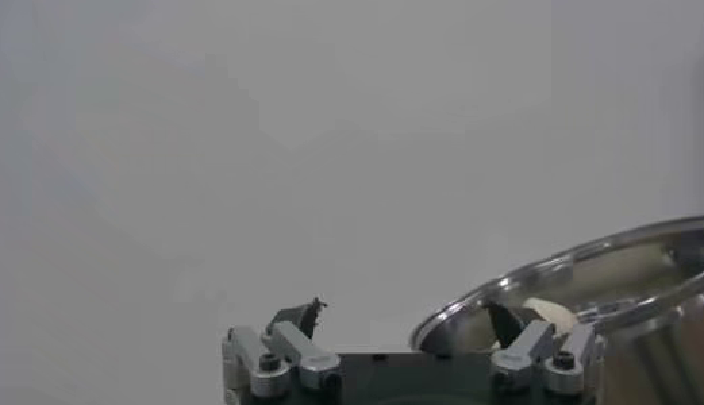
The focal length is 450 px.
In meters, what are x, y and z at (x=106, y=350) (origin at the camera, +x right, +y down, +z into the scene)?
(-0.370, 0.223, 0.688)

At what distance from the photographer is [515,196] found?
0.765 metres

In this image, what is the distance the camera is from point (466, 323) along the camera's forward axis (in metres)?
0.468

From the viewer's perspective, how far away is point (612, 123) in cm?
81.7

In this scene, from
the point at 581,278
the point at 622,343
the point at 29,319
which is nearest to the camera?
the point at 622,343

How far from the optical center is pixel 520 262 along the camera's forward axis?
2.442ft

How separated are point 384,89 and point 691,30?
2.211 feet

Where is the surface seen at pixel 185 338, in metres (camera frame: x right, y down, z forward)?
(-0.255, 0.209, 0.697)

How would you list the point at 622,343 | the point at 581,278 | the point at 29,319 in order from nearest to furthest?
1. the point at 622,343
2. the point at 581,278
3. the point at 29,319

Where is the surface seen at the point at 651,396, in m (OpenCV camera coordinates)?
(0.178, 0.115, 0.249)

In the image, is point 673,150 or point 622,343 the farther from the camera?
point 673,150

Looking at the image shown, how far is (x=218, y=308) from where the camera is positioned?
0.704 m

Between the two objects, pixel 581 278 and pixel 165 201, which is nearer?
pixel 581 278

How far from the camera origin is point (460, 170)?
76.1 centimetres

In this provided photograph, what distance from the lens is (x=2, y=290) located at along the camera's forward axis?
682 millimetres

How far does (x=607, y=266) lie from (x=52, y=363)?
76.6 cm

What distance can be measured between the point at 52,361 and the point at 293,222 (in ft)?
1.338

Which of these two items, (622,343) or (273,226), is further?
(273,226)

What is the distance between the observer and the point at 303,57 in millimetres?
760

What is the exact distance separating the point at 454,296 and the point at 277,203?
32.8cm

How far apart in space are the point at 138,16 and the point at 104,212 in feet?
1.048

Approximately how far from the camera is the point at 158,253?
2.319 feet

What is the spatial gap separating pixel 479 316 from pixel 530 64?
1.781 feet
